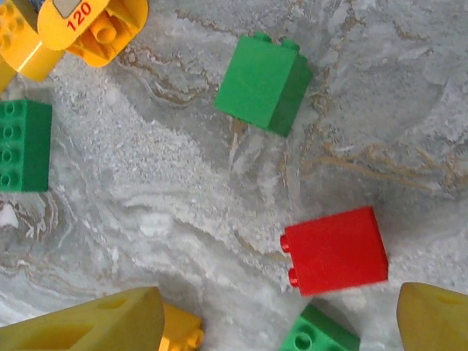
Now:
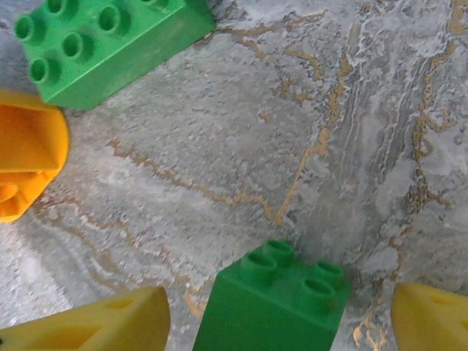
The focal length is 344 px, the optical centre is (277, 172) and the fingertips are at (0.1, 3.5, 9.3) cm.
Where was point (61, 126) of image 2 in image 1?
[144, 0]
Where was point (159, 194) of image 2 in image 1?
[203, 37]
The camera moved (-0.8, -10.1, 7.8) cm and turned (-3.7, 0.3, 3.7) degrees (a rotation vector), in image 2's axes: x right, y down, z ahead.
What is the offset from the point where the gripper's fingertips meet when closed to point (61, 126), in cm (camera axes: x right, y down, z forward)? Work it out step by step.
Same point in image 1: (144, 0)
Lens distortion: small
Corrected for the turn = (144, 0) rotated by (3.7, -0.3, -3.7) degrees = (125, -20)
Parallax in y = -20 - 126 = -146 px
Pixels from centre = -20 - 172 = -192 px
Depth = (focal length × move down - pixels from centre × move ahead) / parallax = (344 × (-10.1) - (-192) × 7.8) / (-146) = (-3474.4 - (-1497.6)) / (-146) = -1976.8 / (-146) = 13.5 cm
Right of the camera = (x - centre x) × depth / focal length = (61 - 277) × 13.5 / 344 = -8.5 cm
Down from the camera = (y - centre y) × depth / focal length = (126 - 172) × 13.5 / 344 = -1.8 cm
Offset = (right, down, depth) - fingertips = (-8.5, -1.8, 13.5) - (0.1, 3.5, 9.3) = (-8.6, -5.3, 4.2) cm
Between the fingers? no
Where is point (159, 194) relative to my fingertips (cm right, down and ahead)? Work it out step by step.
Same point in image 1: (203, 37)
Lens distortion: small
Corrected for the turn = (203, 37) rotated by (3.7, -0.3, -3.7) degrees = (189, 16)
Parallax in y = 16 - 194 = -178 px
Pixels from centre = 16 - 172 = -156 px
Depth = (focal length × move down - pixels from centre × move ahead) / parallax = (344 × (-10.1) - (-156) × 7.8) / (-178) = (-3474.4 - (-1216.8)) / (-178) = -2257.6 / (-178) = 12.7 cm
Right of the camera = (x - centre x) × depth / focal length = (159 - 277) × 12.7 / 344 = -4.4 cm
Down from the camera = (y - centre y) × depth / focal length = (194 - 172) × 12.7 / 344 = 0.8 cm
Offset = (right, down, depth) - fingertips = (-4.4, 0.8, 12.7) - (0.1, 3.5, 9.3) = (-4.5, -2.7, 3.4) cm
Between the fingers? no
